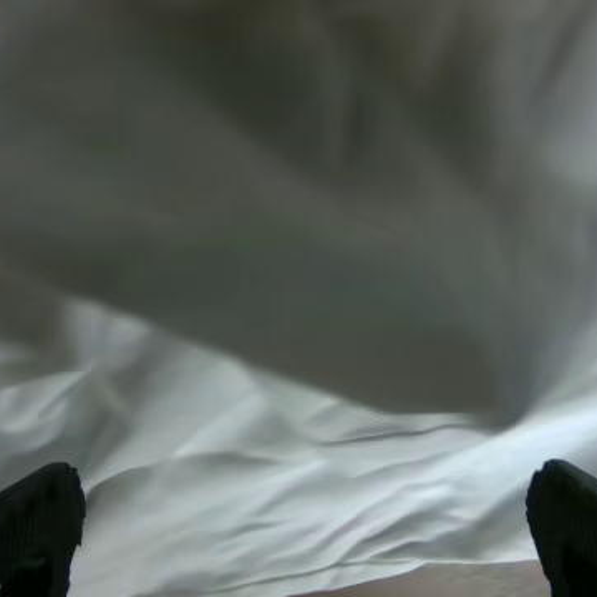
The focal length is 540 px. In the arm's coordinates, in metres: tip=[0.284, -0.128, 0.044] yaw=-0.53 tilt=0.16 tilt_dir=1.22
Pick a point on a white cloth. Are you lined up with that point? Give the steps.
White cloth: pixel (272, 490)
Spot straight below the gripper: (308, 370)
Offset right in the picture ≈ -0.011 m
Offset up in the picture ≈ -0.041 m
Picture right, in the arm's axes = (cos(yaw), sin(yaw)) = (cos(-0.53), sin(-0.53)) = (0.863, -0.506)
Picture up, in the arm's axes = (-sin(yaw), cos(yaw)) = (0.506, 0.863)
Move = offset right · picture right + offset up · picture up = -0.011 · (0.863, -0.506) + (-0.041) · (0.506, 0.863) = (-0.030, -0.030) m
Target = tip + move = (0.284, -0.128) + (-0.030, -0.030) = (0.254, -0.158) m
Length of the move = √((-0.030)² + (-0.030)²) = 0.042 m
Lined up (within 0.02 m)? 0.042 ≥ 0.02, so no
